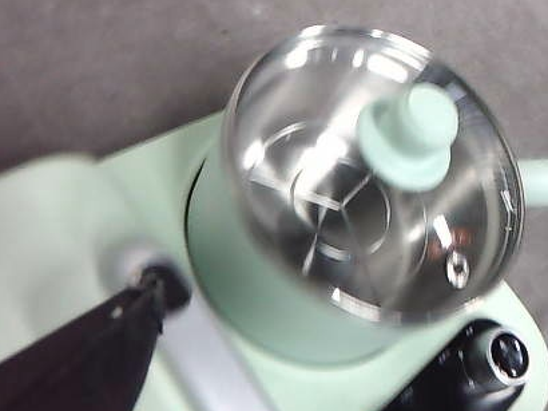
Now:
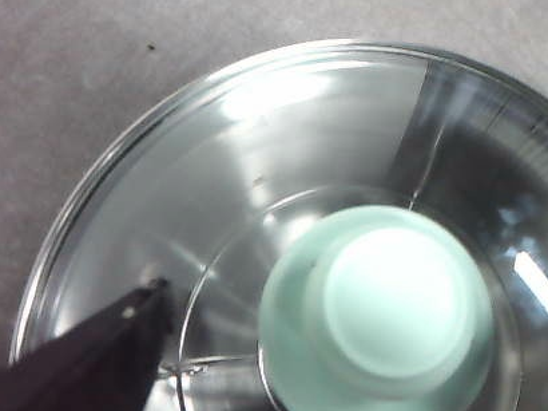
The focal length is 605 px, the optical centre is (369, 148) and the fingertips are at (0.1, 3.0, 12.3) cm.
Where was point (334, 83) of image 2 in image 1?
[396, 67]
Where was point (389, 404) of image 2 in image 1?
[420, 162]
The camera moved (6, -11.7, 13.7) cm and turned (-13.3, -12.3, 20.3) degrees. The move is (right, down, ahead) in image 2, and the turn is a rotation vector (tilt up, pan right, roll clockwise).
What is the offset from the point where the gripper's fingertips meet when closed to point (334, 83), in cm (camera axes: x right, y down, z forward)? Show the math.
Same point in image 1: (396, 67)
Lens distortion: small
Without the rotation = (396, 67) rotated by (13.3, 12.3, -20.3) degrees = (474, -115)
Shift in y = -115 − 83 = -198 px
Pixels from centre = -115 − 148 = -263 px
Depth = (focal length × move down − pixels from centre × move ahead) / shift = (605 × (-11.7) − (-263) × 13.7) / (-198) = (-7078.5 − (-3603.1)) / (-198) = -3475.4 / (-198) = 17.6 cm
Right of the camera = (x − centre x) × depth / focal length = (334 − 369) × 17.6 / 605 = -1.0 cm
Down from the camera = (y − centre y) × depth / focal length = (83 − 148) × 17.6 / 605 = -1.9 cm
Offset = (right, down, depth) − fingertips = (-1.0, -1.9, 17.6) − (0.1, 3.0, 12.3) = (-1.1, -4.9, 5.3) cm
Between the fingers? no
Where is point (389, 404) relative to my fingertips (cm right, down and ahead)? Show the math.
Same point in image 1: (420, 162)
Lens distortion: small
Without the rotation = (420, 162) rotated by (13.3, 12.3, -20.3) degrees = (532, -24)
Shift in y = -24 − 404 = -428 px
Pixels from centre = -24 − 148 = -172 px
Depth = (focal length × move down − pixels from centre × move ahead) / shift = (605 × (-11.7) − (-172) × 13.7) / (-428) = (-7078.5 − (-2356.4)) / (-428) = -4722.1 / (-428) = 11.0 cm
Right of the camera = (x − centre x) × depth / focal length = (389 − 369) × 11.0 / 605 = 0.4 cm
Down from the camera = (y − centre y) × depth / focal length = (404 − 148) × 11.0 / 605 = 4.7 cm
Offset = (right, down, depth) − fingertips = (0.4, 4.7, 11.0) − (0.1, 3.0, 12.3) = (0.3, 1.7, -1.3) cm
Between the fingers? maybe
